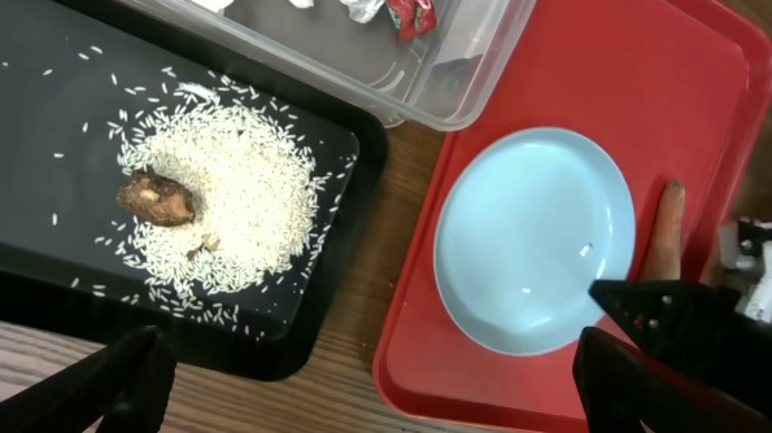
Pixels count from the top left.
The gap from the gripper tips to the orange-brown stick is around 38 centimeters.
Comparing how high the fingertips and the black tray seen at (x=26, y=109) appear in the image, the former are lower.
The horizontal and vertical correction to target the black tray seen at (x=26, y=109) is 21 centimeters to the left and 1 centimeter up.
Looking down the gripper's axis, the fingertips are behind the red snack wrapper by 22 centimeters.
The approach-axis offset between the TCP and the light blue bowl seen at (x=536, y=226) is 24 centimeters.
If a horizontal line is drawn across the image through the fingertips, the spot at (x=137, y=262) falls above it.
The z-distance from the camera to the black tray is 25 centimeters.
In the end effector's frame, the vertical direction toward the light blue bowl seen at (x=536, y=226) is down.
